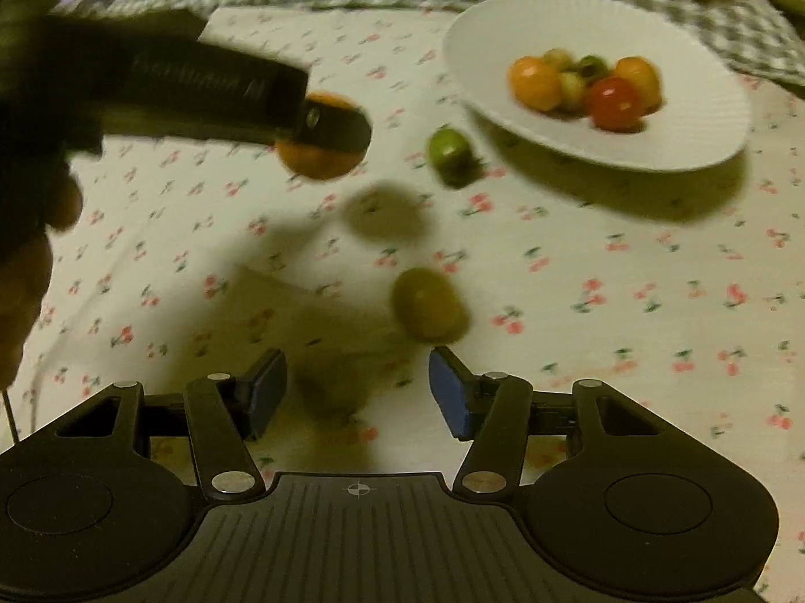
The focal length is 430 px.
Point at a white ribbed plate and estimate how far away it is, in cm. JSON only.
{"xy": [701, 126], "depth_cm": 18.9}
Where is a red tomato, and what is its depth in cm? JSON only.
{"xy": [612, 100], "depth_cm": 20.6}
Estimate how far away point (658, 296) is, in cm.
16.5
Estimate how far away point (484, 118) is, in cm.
25.6
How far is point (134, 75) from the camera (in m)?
0.07
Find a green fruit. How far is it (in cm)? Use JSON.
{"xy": [431, 312], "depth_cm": 17.1}
